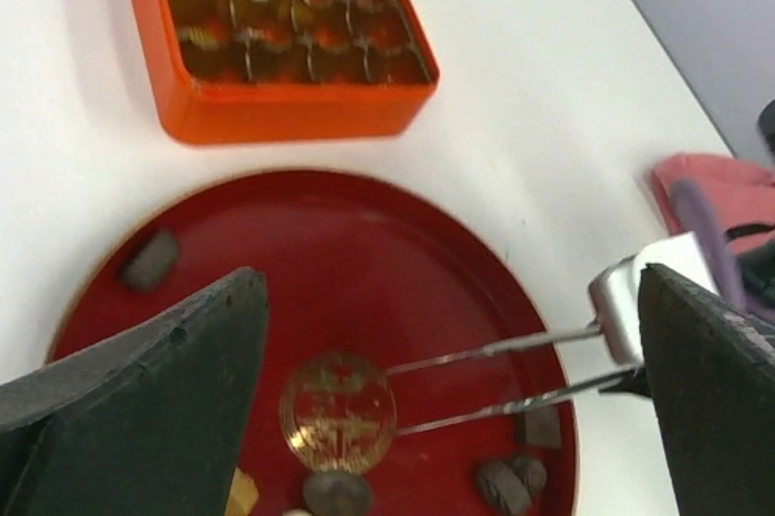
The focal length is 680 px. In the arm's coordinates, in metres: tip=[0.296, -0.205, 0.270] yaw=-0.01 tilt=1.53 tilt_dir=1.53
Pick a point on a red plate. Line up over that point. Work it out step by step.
Red plate: at (396, 293)
Going straight down, the gripper lands at: (223, 507)
Error right in the picture ≈ 0.085 m
Error up in the picture ≈ 0.137 m
Picture right, in the arm's axes = (cos(yaw), sin(yaw)) = (cos(-0.01), sin(-0.01)) = (1.000, -0.010)
Picture up, in the arm's axes = (-sin(yaw), cos(yaw)) = (0.010, 1.000)
Move = error right * picture right + error up * picture up = 0.085 * (1.000, -0.010) + 0.137 * (0.010, 1.000) = (0.086, 0.136) m
Target = tip + move = (0.296, -0.205) + (0.086, 0.136) = (0.382, -0.069) m
Length of the move = sqrt(0.086^2 + 0.136^2) = 0.161 m
Lined up already (within 0.02 m)? 0.161 >= 0.02, so no
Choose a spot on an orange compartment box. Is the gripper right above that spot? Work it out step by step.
Orange compartment box: at (286, 49)
Going straight down, the gripper lands at: (223, 507)
Error right in the picture ≈ -0.022 m (measured parallel to the ground, though from here the point appears right of the landing spot)
Error up in the picture ≈ 0.272 m
Picture right, in the arm's axes = (cos(yaw), sin(yaw)) = (cos(-0.01), sin(-0.01)) = (1.000, -0.010)
Picture up, in the arm's axes = (-sin(yaw), cos(yaw)) = (0.010, 1.000)
Move = error right * picture right + error up * picture up = -0.022 * (1.000, -0.010) + 0.272 * (0.010, 1.000) = (-0.019, 0.272) m
Target = tip + move = (0.296, -0.205) + (-0.019, 0.272) = (0.277, 0.067) m
Length of the move = sqrt((-0.019)^2 + 0.272^2) = 0.273 m
Lined up (within 0.02 m)? 0.273 >= 0.02, so no
